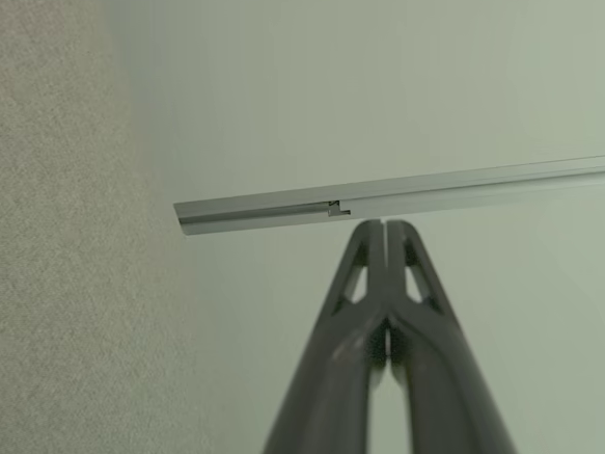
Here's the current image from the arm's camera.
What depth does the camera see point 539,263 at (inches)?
33.2 in
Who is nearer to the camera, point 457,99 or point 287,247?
point 457,99
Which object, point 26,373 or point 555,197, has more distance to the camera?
point 555,197
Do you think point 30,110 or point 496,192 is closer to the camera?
point 30,110
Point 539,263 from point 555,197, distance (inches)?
5.2 in
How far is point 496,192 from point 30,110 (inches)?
26.0 in
